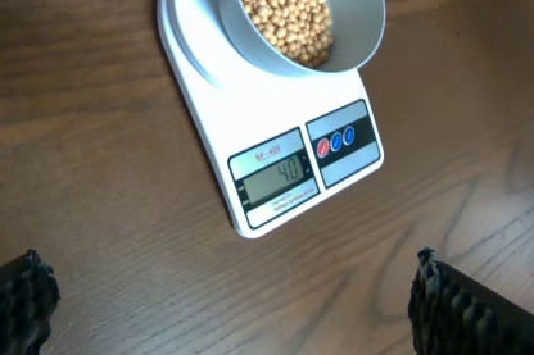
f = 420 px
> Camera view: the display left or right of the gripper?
Right
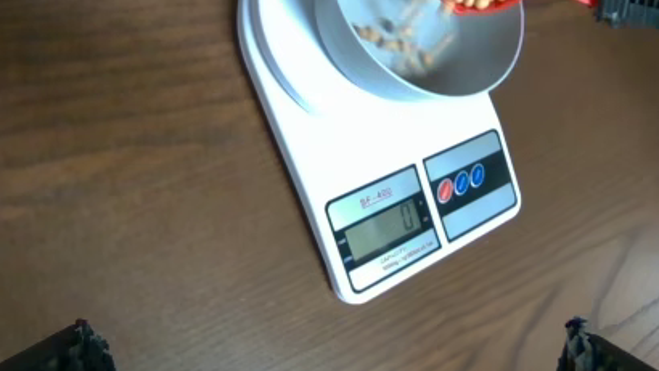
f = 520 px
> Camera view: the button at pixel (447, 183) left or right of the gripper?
Right
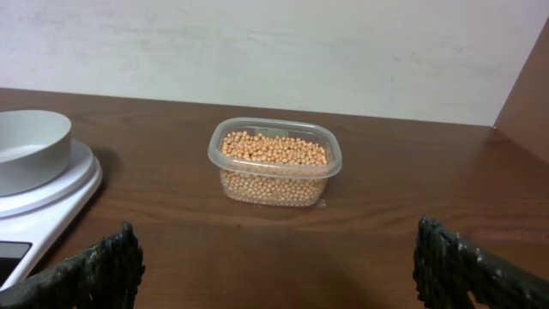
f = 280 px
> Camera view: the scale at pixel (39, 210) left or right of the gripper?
Left
